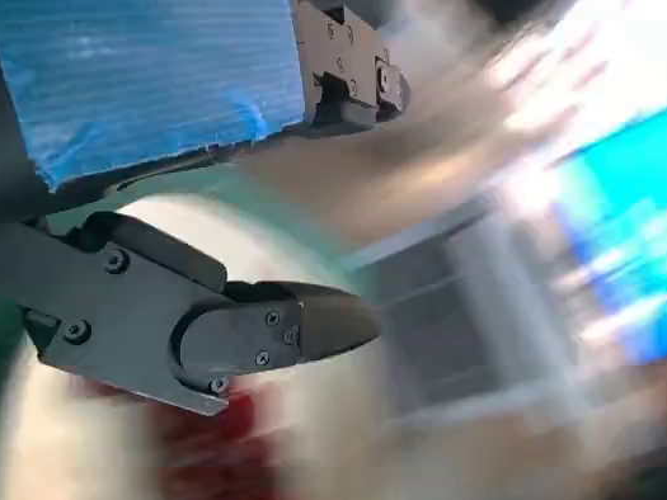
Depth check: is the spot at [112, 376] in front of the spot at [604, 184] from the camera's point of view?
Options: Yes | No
Yes

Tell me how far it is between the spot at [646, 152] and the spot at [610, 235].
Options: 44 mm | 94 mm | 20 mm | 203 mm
203 mm

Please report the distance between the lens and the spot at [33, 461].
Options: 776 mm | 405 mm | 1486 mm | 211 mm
211 mm

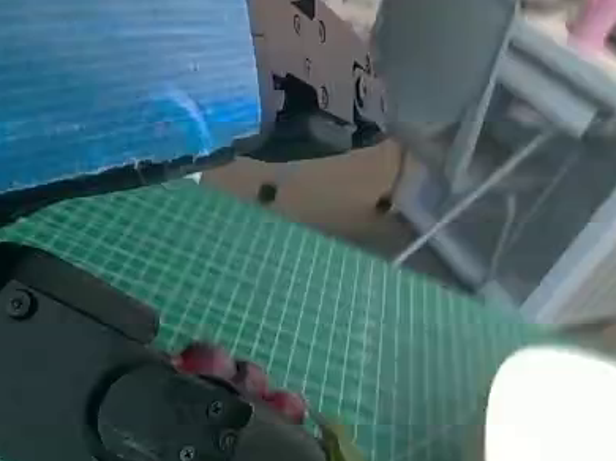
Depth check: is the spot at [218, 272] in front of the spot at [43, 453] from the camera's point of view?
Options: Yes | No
No

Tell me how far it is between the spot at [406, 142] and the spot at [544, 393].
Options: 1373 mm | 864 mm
1373 mm

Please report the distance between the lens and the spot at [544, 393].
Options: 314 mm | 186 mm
314 mm

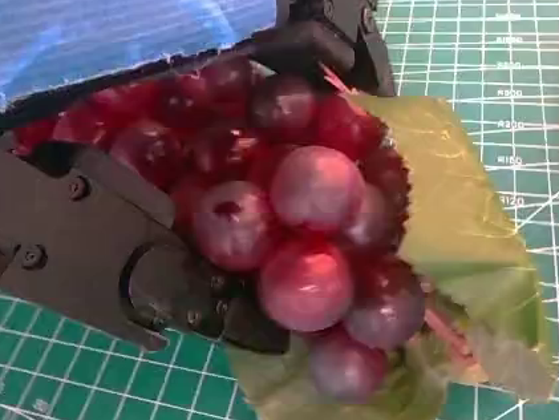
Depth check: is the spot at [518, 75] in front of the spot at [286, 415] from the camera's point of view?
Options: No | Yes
No

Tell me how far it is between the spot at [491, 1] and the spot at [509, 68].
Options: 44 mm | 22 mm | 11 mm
44 mm

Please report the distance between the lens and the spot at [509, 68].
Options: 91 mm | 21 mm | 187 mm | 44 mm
187 mm

